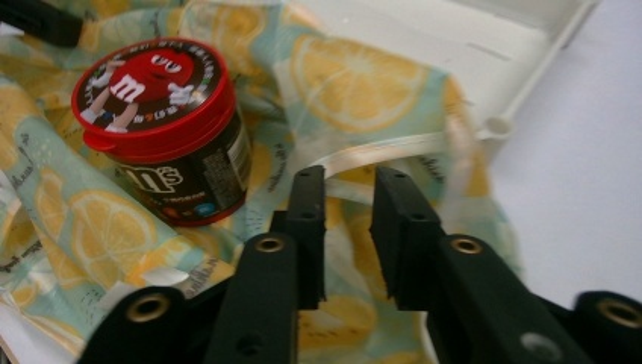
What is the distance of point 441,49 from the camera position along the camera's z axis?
26.1 centimetres

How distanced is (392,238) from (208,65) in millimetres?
111

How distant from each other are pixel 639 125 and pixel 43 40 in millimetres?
388

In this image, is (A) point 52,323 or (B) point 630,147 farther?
(B) point 630,147

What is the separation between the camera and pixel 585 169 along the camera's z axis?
0.646ft

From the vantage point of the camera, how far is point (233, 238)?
17.5 centimetres

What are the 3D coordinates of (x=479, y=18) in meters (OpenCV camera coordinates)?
(0.138, -0.141, 0.283)

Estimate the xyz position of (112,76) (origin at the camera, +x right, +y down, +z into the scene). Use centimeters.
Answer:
(-8.8, -4.5, 13.8)

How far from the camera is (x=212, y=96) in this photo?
0.440 ft

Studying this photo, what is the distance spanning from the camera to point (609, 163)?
19.9 centimetres

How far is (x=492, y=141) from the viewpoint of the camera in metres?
0.166

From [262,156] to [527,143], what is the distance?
0.167 meters

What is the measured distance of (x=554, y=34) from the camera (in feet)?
0.852

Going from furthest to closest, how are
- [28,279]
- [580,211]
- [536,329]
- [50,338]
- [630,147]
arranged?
1. [630,147]
2. [580,211]
3. [28,279]
4. [50,338]
5. [536,329]

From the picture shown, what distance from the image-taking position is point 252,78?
0.174 meters

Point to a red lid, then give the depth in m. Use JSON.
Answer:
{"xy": [147, 81], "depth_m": 0.135}

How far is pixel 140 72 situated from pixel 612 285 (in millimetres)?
240

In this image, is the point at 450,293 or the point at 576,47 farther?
the point at 576,47
